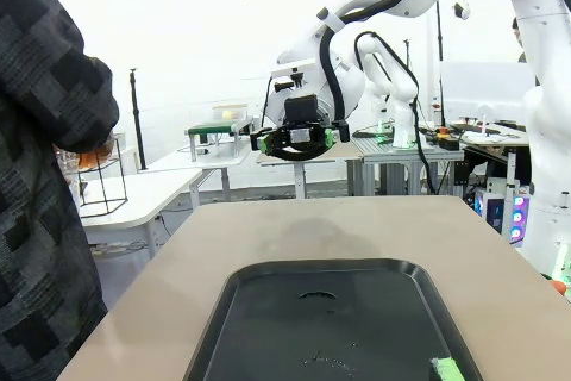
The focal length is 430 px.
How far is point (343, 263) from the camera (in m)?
0.596
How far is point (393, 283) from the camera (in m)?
0.551
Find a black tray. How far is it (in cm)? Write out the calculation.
Pixel: (317, 350)
Edges: (193, 361), (468, 351)
Span in pixels = √((468 - 193)² + (361 - 351)²) = 275 px
Real span ≈ 26.6 cm
Depth = focal length × real span / span in pixels = 430 × 26.6 / 275 = 41.6 cm
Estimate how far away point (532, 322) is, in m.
0.442
